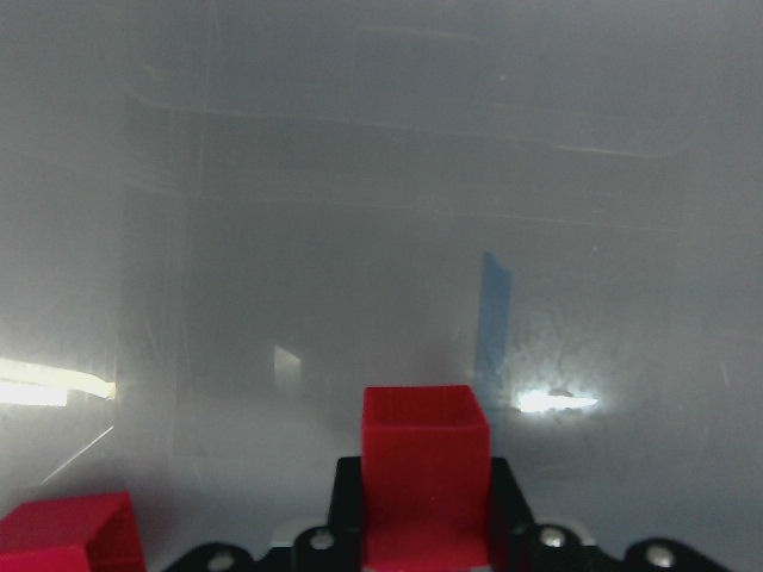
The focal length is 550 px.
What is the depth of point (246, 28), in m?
0.173
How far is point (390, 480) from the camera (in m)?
0.140
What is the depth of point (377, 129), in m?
0.177
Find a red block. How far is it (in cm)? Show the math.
Pixel: (425, 464)
Endpoints: (363, 479), (489, 479)
Size in the image = 489 − 363 = 126 px
Real size ≈ 3.2 cm
Depth = focal length × real size / size in the image = 550 × 3.2 / 126 = 14.0 cm
